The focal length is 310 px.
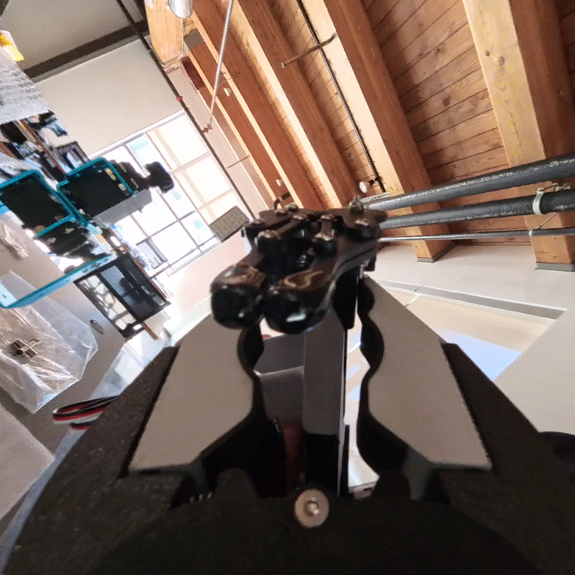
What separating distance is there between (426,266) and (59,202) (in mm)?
3210

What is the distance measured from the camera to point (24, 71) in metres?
5.346

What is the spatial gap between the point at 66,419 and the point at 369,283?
190 mm

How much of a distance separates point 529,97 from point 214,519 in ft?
7.405

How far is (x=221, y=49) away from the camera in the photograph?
4.071 metres

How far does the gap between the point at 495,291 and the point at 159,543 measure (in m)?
2.531

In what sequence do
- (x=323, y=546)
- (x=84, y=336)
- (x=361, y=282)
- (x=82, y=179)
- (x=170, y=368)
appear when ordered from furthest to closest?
(x=84, y=336)
(x=82, y=179)
(x=361, y=282)
(x=170, y=368)
(x=323, y=546)

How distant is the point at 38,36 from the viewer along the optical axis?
538.0cm

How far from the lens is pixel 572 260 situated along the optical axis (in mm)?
1785

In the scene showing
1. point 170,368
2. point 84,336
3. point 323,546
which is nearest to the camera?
point 323,546

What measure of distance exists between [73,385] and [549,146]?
2.316m

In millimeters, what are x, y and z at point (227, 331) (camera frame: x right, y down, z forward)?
(-18, 15, 98)

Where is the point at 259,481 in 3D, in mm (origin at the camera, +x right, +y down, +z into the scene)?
(-11, 84, 130)

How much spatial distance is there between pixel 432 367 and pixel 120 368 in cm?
387.6

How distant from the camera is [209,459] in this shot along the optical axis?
6.3 centimetres

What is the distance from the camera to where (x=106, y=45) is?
555.6 centimetres

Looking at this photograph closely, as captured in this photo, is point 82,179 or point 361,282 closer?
point 361,282

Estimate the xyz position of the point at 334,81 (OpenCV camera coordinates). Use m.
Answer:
(0.493, -1.986, 3.145)

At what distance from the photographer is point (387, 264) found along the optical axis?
3.574 metres

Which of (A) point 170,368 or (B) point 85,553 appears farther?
(A) point 170,368

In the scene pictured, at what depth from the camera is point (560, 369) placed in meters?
1.311

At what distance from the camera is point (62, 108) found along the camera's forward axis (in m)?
5.545
